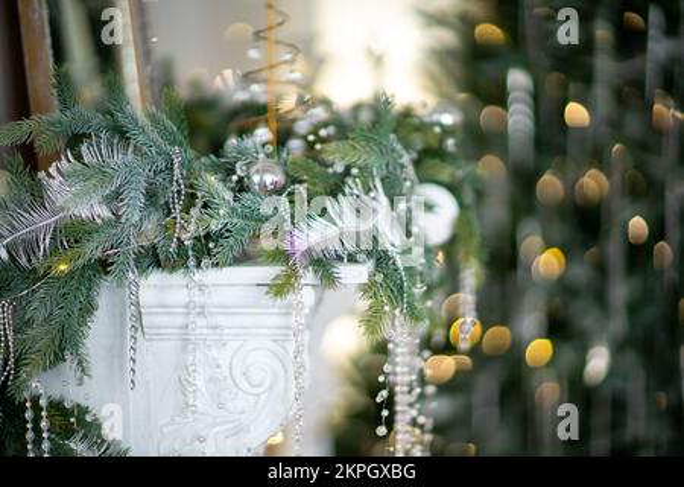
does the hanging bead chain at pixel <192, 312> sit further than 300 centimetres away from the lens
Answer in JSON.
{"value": false}
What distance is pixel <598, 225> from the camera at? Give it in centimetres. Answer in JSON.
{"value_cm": 170.7}
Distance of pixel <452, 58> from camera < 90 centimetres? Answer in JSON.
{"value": false}
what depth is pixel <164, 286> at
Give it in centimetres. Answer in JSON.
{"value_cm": 130.5}
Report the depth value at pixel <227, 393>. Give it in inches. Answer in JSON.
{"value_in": 53.4}
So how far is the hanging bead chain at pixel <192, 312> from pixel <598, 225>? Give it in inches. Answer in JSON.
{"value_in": 27.4}
